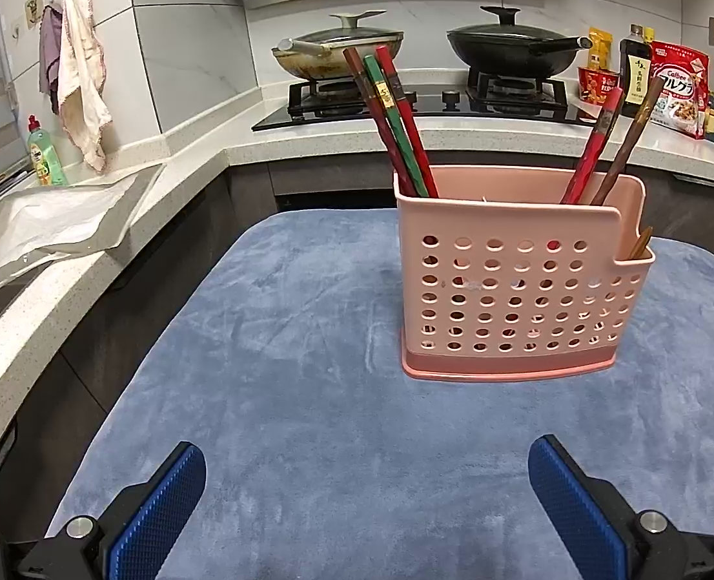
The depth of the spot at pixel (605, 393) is 0.262 meters.
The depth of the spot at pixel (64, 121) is 0.640 meters.
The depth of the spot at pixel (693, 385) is 0.249 meters.
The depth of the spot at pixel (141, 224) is 0.500 meters.
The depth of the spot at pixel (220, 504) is 0.225 meters.
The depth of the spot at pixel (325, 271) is 0.426 meters.
